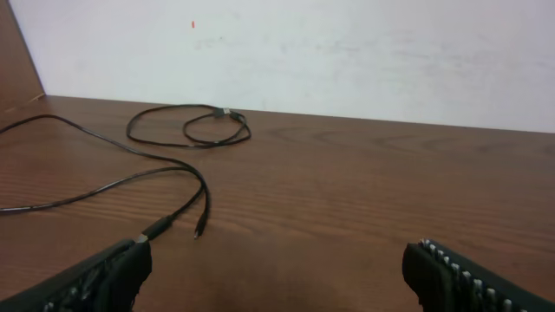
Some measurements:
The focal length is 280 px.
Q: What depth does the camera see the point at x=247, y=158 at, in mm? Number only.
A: 452
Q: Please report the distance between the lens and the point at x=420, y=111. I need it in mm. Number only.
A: 598
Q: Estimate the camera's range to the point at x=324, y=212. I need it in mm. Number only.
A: 353
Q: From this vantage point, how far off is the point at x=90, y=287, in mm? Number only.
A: 65
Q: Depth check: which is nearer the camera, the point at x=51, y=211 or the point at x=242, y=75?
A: point at x=51, y=211
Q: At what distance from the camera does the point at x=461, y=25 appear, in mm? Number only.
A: 513
